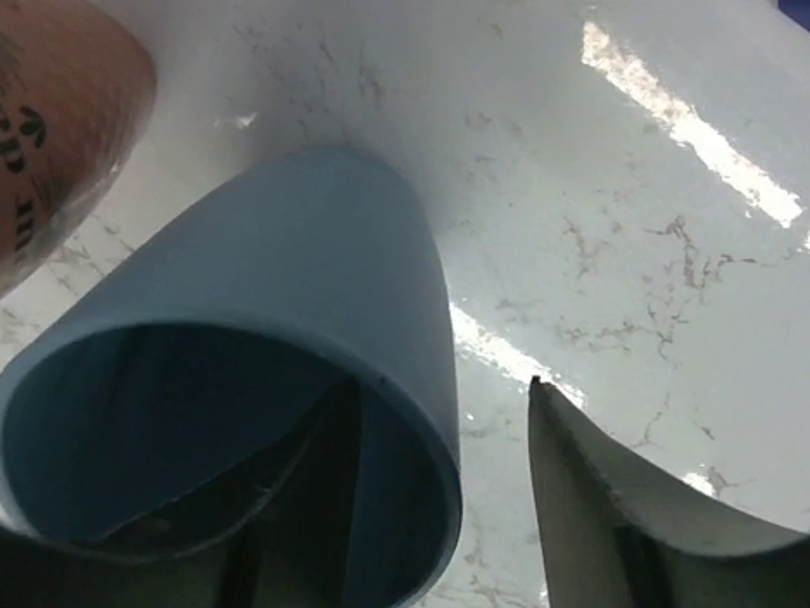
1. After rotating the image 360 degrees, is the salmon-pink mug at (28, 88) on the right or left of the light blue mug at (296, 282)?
left
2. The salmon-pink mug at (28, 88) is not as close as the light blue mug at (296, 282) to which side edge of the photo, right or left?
right
